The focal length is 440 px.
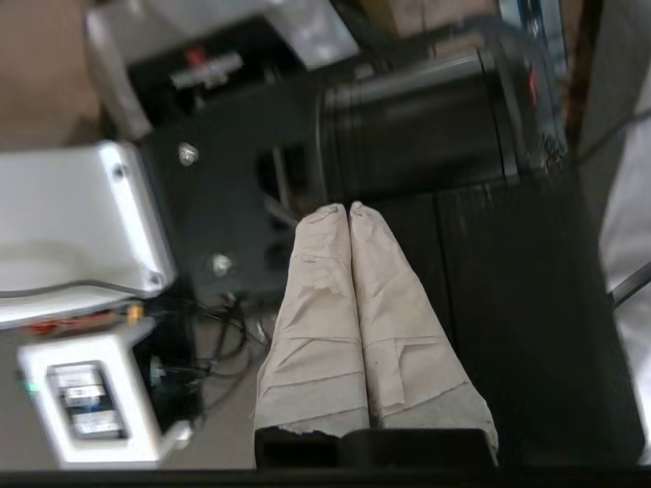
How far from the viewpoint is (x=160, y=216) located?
35.6cm

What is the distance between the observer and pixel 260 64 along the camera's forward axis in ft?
2.252

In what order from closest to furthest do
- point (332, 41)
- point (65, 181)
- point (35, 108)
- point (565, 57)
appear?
point (65, 181) < point (332, 41) < point (565, 57) < point (35, 108)

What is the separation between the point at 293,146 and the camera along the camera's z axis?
31.0cm

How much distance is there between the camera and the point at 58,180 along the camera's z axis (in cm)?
31.9

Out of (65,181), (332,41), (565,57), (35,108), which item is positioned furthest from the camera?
(35,108)

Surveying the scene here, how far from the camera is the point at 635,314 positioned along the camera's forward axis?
761 mm

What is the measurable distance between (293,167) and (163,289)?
161 millimetres

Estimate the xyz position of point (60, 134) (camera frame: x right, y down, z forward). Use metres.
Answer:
(-0.724, -0.300, 1.157)

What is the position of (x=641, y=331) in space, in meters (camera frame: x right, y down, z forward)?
(0.540, 0.149, 0.755)

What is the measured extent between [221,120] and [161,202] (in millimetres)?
88

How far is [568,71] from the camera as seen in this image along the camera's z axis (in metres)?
0.866

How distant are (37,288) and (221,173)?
15.7 centimetres

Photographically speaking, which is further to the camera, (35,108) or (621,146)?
(35,108)

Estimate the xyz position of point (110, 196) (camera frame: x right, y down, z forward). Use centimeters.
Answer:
(-17.5, -3.8, 34.7)

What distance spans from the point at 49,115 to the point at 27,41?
8.15 inches

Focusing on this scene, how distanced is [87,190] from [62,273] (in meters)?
0.067

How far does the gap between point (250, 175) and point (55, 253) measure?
0.156m

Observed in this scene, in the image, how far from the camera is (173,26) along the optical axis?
2.091 ft

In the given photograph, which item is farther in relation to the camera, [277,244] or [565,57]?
[565,57]

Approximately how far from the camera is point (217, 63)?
0.684 metres

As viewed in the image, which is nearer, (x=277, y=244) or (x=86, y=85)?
(x=277, y=244)

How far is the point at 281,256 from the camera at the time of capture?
1.133 feet
